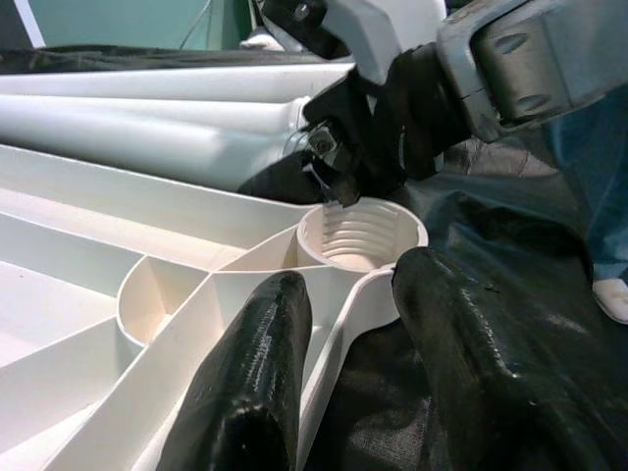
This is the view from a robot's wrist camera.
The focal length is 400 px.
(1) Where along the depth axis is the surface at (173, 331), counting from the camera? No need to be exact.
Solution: 14 cm
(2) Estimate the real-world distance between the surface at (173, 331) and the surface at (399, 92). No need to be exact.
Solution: 13 cm
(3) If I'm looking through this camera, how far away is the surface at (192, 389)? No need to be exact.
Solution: 6 cm
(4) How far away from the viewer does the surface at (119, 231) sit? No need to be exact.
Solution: 27 cm
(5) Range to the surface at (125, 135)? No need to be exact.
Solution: 30 cm
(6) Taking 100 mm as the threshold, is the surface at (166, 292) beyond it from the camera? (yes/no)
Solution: yes
